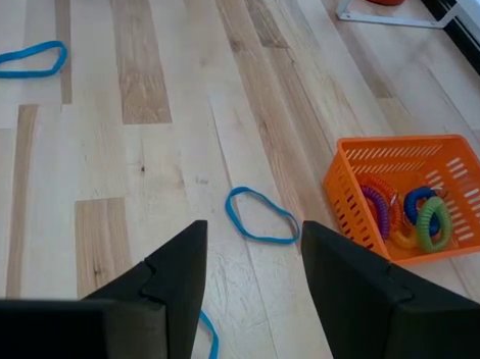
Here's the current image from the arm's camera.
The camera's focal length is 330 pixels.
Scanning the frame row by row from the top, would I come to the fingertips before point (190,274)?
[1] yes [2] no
1
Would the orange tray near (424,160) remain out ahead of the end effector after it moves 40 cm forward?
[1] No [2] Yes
1
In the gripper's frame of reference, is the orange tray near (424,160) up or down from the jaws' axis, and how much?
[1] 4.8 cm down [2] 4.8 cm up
1
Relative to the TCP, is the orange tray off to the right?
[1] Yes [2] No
1
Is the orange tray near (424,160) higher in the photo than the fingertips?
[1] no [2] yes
2
